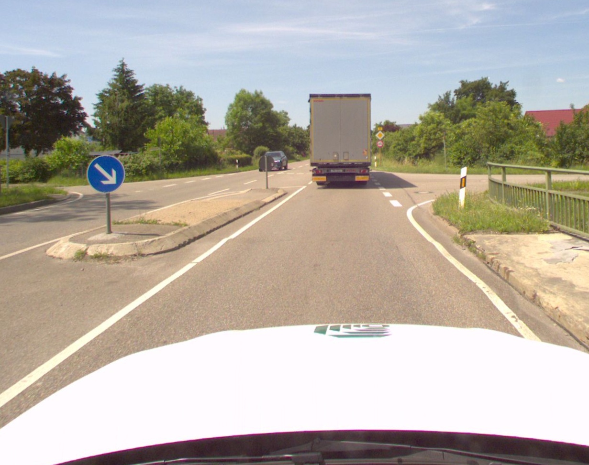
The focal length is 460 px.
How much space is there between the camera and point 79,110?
59.2 meters

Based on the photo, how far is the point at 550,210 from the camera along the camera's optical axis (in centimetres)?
723

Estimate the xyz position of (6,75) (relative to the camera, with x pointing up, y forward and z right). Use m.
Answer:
(18.62, 56.88, -33.88)

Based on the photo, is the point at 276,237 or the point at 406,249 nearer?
the point at 406,249

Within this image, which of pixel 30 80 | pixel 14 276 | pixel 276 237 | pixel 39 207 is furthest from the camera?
pixel 30 80

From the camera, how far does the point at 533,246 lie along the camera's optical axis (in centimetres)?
609

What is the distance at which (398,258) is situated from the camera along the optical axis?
21.9ft

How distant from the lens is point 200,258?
699 centimetres

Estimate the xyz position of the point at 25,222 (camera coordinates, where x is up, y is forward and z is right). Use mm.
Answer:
(302, 11222, -5920)

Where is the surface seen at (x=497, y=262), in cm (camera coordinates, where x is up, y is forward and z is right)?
(-36, 559, 250)

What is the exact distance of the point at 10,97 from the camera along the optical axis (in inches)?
2254

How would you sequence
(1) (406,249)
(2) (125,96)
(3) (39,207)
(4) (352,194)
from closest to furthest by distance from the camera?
(1) (406,249) → (3) (39,207) → (4) (352,194) → (2) (125,96)

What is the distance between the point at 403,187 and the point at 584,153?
51.7 feet

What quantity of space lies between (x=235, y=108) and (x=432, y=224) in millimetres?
62816

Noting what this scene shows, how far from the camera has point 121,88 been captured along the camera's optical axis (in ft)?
214

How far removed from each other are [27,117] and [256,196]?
184 ft

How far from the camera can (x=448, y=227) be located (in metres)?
8.24

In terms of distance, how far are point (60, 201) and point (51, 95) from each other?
45.4 meters

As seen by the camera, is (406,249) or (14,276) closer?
(14,276)

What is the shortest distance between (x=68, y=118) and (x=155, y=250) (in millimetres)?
58041

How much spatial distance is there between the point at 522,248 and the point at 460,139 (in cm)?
3378

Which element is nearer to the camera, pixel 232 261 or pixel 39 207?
pixel 232 261

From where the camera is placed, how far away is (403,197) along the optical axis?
50.3 feet
